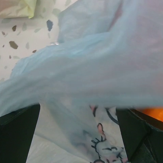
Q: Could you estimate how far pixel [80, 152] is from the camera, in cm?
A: Its depth is about 26.2 centimetres.
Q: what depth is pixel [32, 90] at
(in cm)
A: 22.5 centimetres, roughly.
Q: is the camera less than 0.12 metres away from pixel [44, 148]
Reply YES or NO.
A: NO
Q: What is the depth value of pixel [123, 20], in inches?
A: Around 9.4 inches.
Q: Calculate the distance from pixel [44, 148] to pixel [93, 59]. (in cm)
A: Roughly 20.8 centimetres.
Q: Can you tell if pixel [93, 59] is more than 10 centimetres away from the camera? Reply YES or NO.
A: YES
